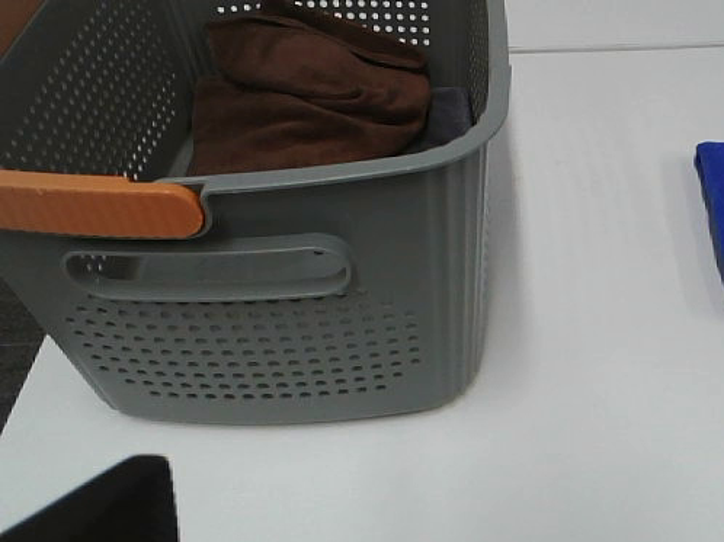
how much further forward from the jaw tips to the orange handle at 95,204 around 164 mm
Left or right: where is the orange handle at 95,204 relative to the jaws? left
